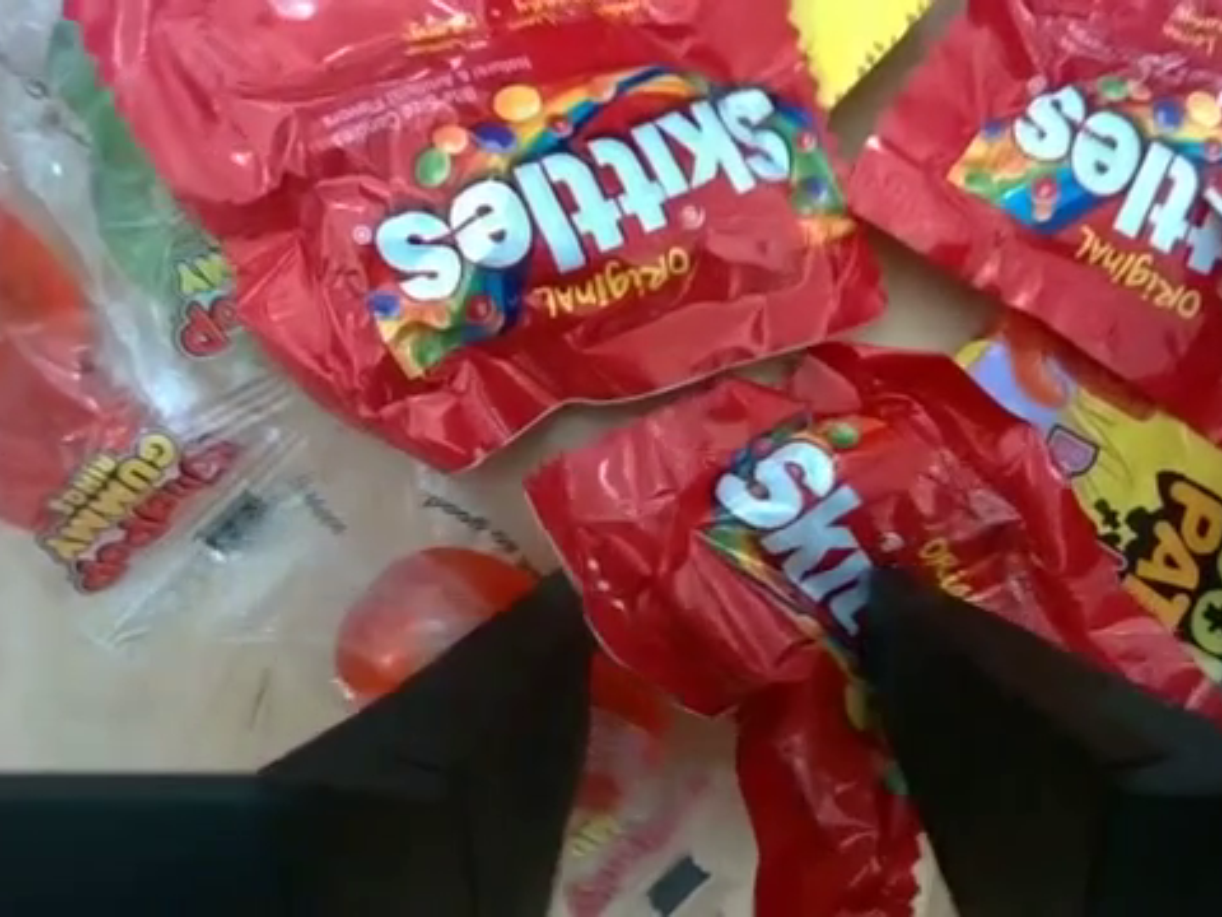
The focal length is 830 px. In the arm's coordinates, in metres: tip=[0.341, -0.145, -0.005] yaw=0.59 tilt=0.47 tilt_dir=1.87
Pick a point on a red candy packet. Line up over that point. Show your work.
Red candy packet: pixel (510, 189)
Going straight down, the gripper lands at: (726, 610)
Offset right in the picture ≈ -0.028 m
Offset up in the picture ≈ 0.049 m
Picture right, in the arm's axes = (cos(yaw), sin(yaw)) = (cos(0.59), sin(0.59)) = (0.831, 0.556)
Picture up, in the arm's axes = (-sin(yaw), cos(yaw)) = (-0.556, 0.831)
Move = offset right · picture right + offset up · picture up = -0.028 · (0.831, 0.556) + 0.049 · (-0.556, 0.831) = (-0.051, 0.025) m
New position = tip + move = (0.341, -0.145) + (-0.051, 0.025) = (0.290, -0.120) m
Length of the move = √((-0.051)² + 0.025²) = 0.057 m
Lined up before the move (within 0.02 m)? 0.057 ≥ 0.02, so no
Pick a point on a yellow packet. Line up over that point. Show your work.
Yellow packet: pixel (1207, 531)
Going straight down, the gripper lands at: (726, 610)
Offset right in the picture ≈ 0.066 m
Offset up in the picture ≈ 0.010 m
Picture right, in the arm's axes = (cos(yaw), sin(yaw)) = (cos(0.59), sin(0.59)) = (0.831, 0.556)
Picture up, in the arm's axes = (-sin(yaw), cos(yaw)) = (-0.556, 0.831)
Move = offset right · picture right + offset up · picture up = 0.066 · (0.831, 0.556) + 0.010 · (-0.556, 0.831) = (0.049, 0.045) m
New position = tip + move = (0.341, -0.145) + (0.049, 0.045) = (0.390, -0.100) m
Length of the move = √(0.049² + 0.045²) = 0.067 m
Lined up before the move (within 0.02 m)? 0.067 ≥ 0.02, so no
